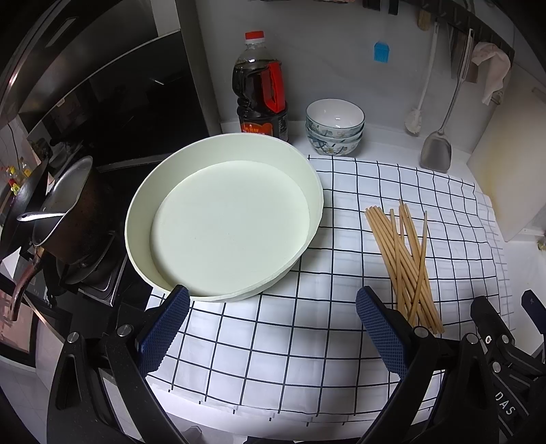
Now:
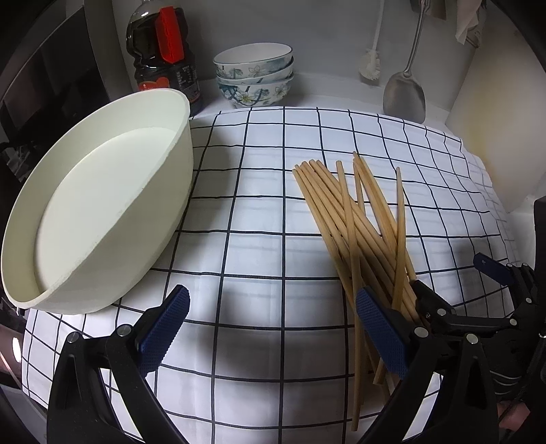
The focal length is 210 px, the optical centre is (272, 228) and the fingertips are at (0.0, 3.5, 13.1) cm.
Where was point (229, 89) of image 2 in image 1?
[319, 142]
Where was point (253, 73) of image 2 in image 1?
[339, 135]
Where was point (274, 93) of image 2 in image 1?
[349, 149]
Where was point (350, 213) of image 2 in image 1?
[396, 242]
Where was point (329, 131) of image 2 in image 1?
[385, 182]
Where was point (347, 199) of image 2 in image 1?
[395, 234]
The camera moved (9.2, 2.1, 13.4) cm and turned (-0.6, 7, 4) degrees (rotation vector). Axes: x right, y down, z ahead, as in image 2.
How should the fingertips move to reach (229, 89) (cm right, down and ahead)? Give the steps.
Match in image 1: (319, 142)
Lens distortion: too large to triangulate
Depth: about 24.2 cm
Right of the camera: about -6.0 cm
Down from the camera: about -19.3 cm
From the fingertips = (right, down, depth) - fingertips = (-6.0, -19.3, 24.2) - (0.0, 3.5, 13.1) = (-6.0, -22.8, 11.1) cm
Between the fingers? no
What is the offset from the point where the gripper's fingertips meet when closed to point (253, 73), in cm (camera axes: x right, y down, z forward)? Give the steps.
Match in image 1: (339, 135)
Lens distortion: too large to triangulate
Depth: about 21.6 cm
Right of the camera: about -2.5 cm
Down from the camera: about -19.9 cm
From the fingertips = (right, down, depth) - fingertips = (-2.5, -19.9, 21.6) - (0.0, 3.5, 13.1) = (-2.5, -23.4, 8.5) cm
Between the fingers? no
